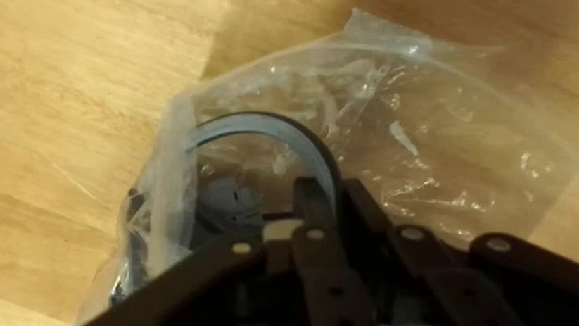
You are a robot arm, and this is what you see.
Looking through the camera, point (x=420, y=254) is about 4.8 inches away.
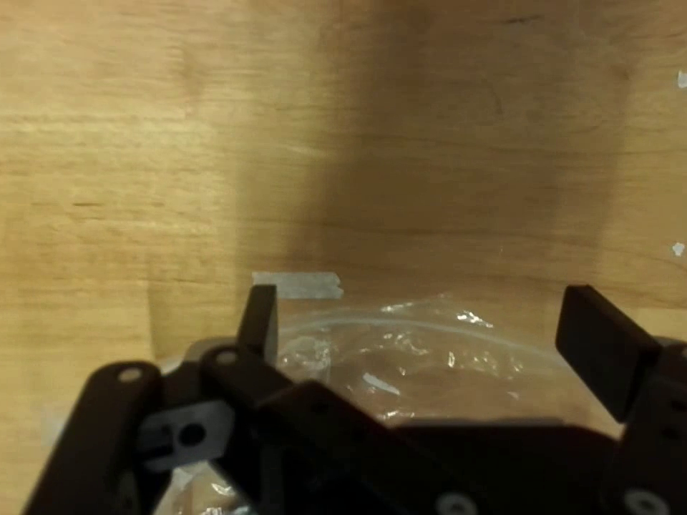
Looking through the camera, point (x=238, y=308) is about 9.6 inches away.
